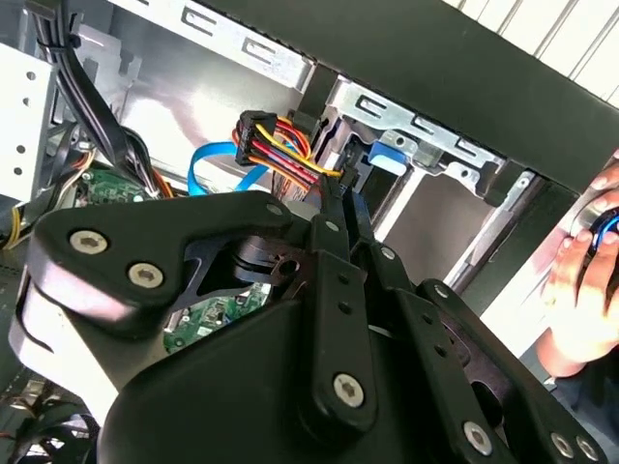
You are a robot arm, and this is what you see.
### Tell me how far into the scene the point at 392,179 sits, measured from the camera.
18.1 cm.

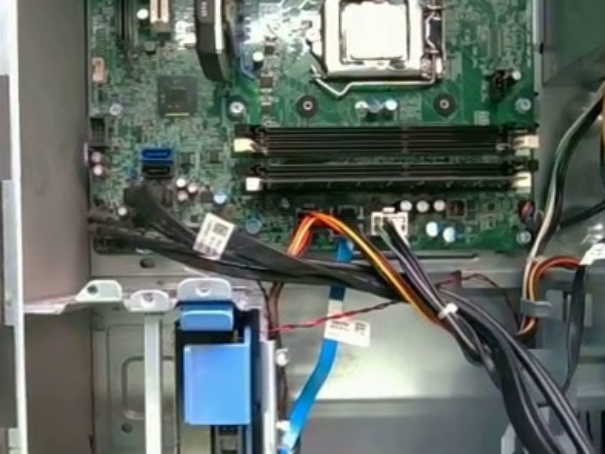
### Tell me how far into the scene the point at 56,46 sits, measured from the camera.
29.3 cm.

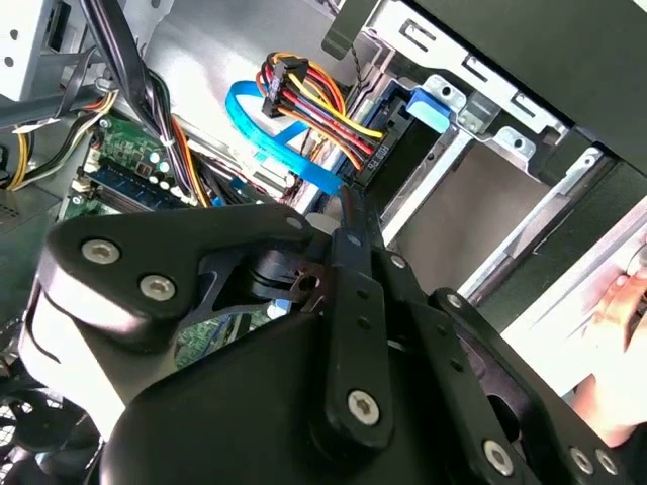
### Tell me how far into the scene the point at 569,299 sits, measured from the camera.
37.5 cm.

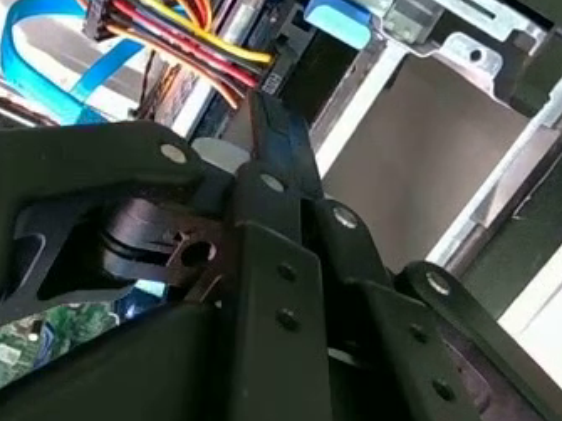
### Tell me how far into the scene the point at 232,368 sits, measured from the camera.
7.3 cm.

